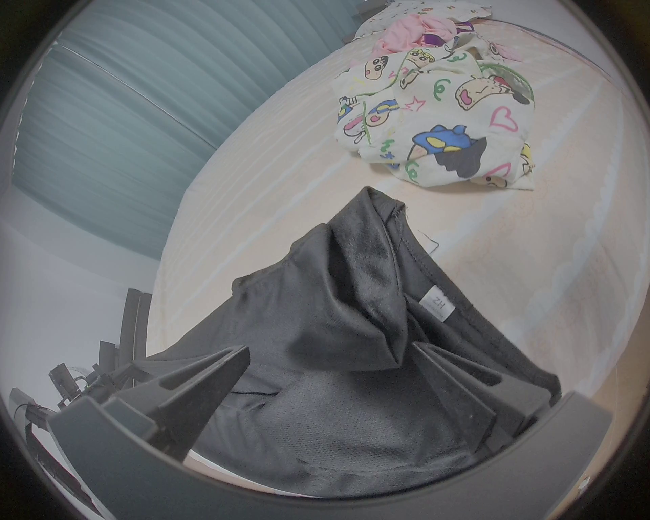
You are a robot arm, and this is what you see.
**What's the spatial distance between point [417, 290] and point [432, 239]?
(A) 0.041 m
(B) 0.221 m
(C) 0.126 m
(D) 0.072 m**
A

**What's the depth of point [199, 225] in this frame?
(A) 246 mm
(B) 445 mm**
B

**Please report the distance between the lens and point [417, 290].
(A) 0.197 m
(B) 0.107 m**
B

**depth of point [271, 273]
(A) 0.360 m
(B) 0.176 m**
B

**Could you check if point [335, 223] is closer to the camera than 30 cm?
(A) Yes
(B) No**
A

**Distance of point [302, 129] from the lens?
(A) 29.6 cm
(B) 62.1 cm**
A

